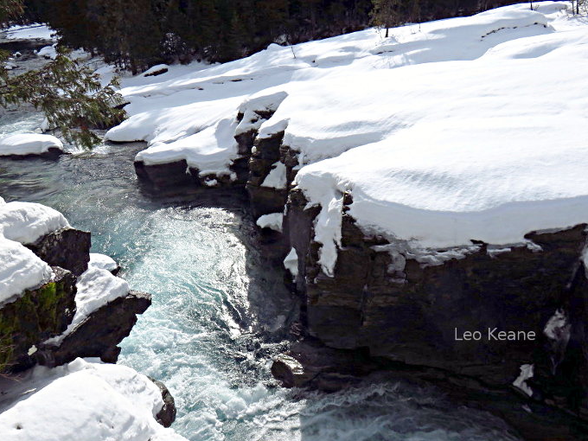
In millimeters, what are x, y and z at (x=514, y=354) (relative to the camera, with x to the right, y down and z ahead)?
(4369, 2653, 9350)

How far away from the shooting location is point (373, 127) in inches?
517

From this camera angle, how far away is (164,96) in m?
32.2

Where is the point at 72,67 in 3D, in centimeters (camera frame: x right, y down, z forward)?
(-546, -376, 1130)

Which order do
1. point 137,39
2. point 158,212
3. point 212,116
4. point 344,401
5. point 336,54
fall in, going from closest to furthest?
point 344,401 → point 158,212 → point 212,116 → point 336,54 → point 137,39

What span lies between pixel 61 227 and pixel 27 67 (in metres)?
46.2

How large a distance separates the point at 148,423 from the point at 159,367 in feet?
12.1

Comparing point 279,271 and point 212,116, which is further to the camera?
point 212,116

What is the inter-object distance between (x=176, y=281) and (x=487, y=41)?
905 inches

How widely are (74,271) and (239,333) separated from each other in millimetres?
4151

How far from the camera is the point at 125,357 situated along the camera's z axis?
425 inches

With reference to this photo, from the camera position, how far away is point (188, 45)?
4252 cm

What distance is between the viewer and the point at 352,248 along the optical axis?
31.7ft

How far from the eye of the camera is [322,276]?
10.0m

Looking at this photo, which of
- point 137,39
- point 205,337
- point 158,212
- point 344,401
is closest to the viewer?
point 344,401

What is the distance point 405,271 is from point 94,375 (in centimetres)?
581

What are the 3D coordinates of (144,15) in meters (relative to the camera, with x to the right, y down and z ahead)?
(-12.79, -17.53, 39.44)

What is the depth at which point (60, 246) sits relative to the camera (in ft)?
29.8

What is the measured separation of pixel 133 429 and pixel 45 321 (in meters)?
2.66

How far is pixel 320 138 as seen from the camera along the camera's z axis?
13257mm

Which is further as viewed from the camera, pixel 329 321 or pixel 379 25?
pixel 379 25

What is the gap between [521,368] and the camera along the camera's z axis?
9332 millimetres

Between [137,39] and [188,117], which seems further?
[137,39]
